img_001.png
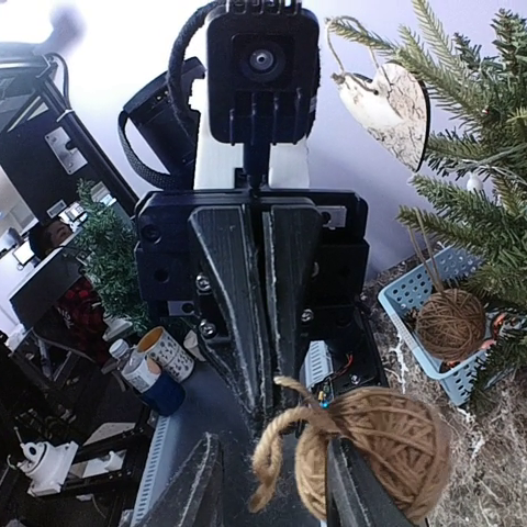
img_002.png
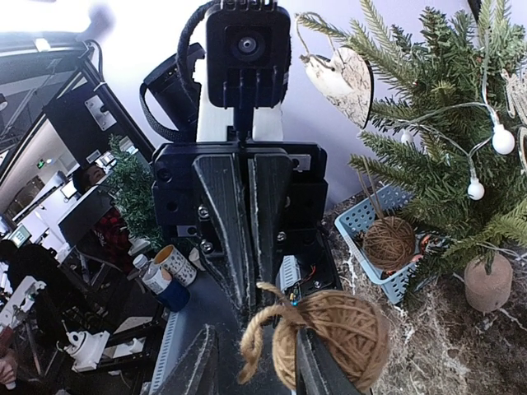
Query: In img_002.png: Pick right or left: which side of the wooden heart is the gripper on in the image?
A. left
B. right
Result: A.
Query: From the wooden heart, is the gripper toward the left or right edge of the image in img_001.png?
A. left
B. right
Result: A.
